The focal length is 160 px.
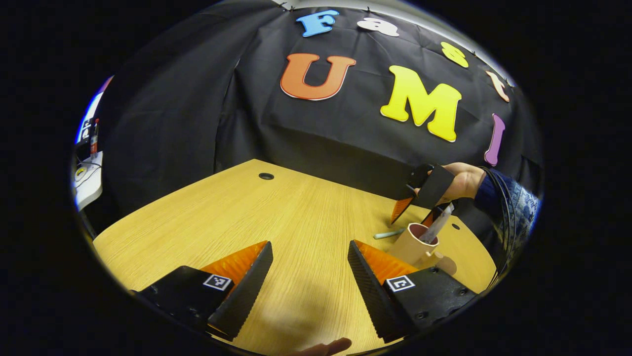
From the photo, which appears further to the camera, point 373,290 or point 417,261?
point 417,261

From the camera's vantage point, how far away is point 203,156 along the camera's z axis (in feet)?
1.716

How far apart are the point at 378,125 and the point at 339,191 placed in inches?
12.13

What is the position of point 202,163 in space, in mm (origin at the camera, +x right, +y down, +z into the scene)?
(-461, -91, 529)

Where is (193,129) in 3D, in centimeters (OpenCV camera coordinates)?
(-45.1, -22.6, 43.4)

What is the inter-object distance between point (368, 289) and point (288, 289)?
0.132 m

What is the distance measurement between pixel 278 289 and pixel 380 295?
15.3 centimetres

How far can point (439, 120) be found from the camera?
1.404 ft

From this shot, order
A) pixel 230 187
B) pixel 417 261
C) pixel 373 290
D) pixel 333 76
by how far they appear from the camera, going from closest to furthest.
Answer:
pixel 373 290 → pixel 417 261 → pixel 230 187 → pixel 333 76

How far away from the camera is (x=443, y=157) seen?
18.43 inches

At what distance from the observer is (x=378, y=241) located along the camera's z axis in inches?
12.20

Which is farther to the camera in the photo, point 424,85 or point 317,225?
point 424,85

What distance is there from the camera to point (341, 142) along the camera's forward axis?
546mm

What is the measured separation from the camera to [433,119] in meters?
0.439

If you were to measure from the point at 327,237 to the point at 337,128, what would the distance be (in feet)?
1.399

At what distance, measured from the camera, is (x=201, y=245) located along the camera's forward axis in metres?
0.175

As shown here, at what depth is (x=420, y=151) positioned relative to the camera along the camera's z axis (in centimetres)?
49.0

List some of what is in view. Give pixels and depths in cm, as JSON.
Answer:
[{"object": "toothbrush", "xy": [389, 234], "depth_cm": 33.9}, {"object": "bare wooden desktop", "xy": [276, 217], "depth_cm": 30.7}, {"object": "toothpaste tube", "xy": [438, 223], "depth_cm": 19.1}, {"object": "cup", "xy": [413, 242], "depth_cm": 20.4}]
